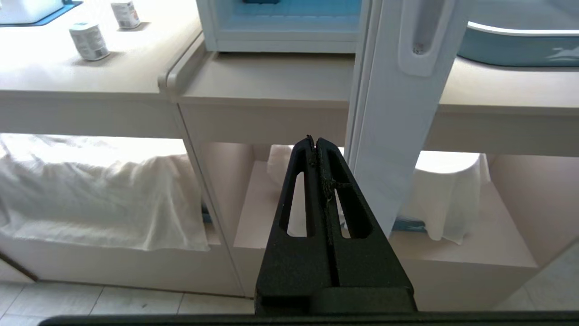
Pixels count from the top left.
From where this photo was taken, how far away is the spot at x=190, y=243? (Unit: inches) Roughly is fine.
Roughly 33 inches.
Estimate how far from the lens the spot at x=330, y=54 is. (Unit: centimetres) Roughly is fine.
Roughly 55 centimetres.
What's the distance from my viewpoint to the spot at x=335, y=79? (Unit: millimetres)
Roughly 488 millimetres.
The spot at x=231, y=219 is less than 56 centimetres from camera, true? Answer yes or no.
No.
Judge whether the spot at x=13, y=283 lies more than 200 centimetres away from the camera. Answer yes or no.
No.
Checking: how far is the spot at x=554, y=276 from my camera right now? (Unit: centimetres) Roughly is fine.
Roughly 115 centimetres.
